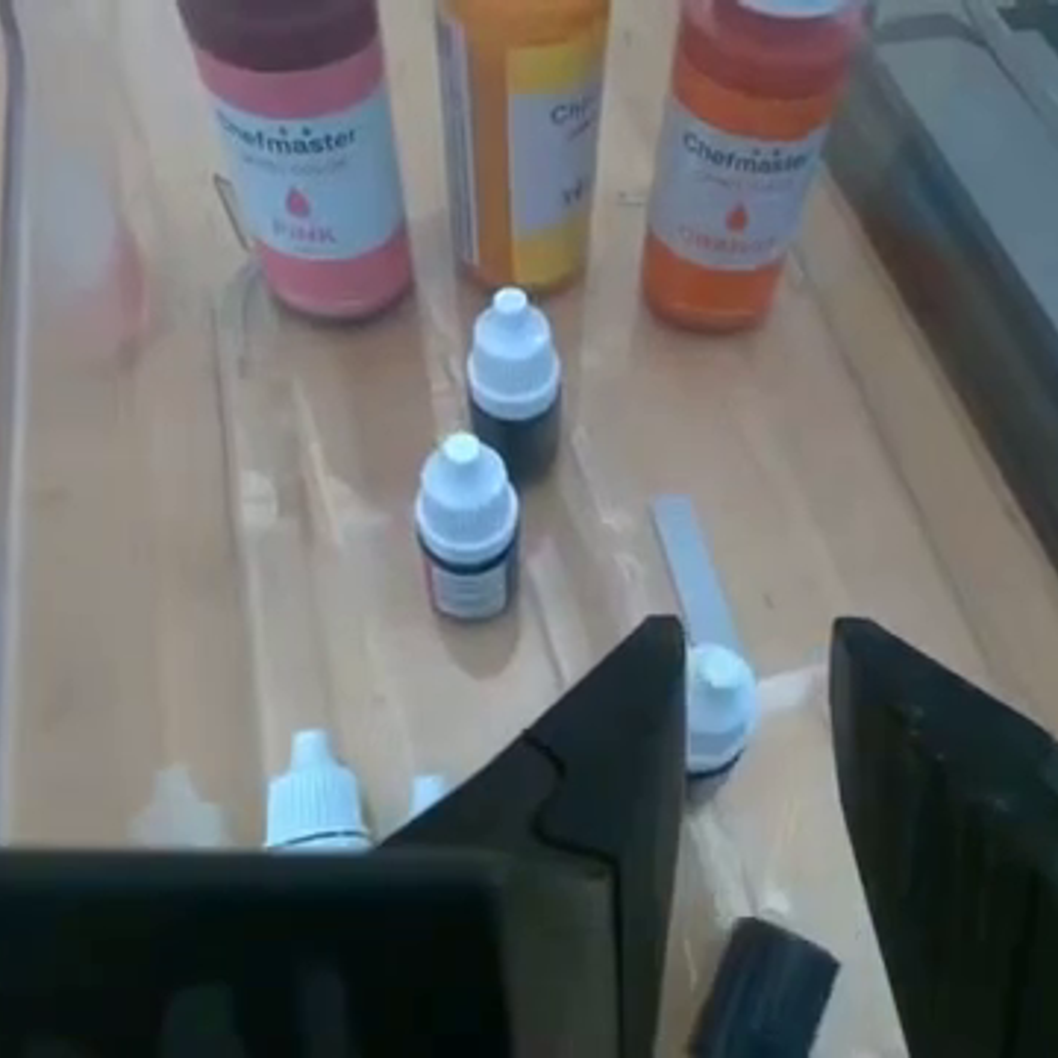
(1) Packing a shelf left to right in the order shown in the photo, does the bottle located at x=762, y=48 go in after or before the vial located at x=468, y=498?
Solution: After
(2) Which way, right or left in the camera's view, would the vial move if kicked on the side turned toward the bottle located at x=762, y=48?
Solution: Left
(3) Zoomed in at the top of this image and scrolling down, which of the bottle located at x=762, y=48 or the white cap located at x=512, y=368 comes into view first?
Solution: The bottle
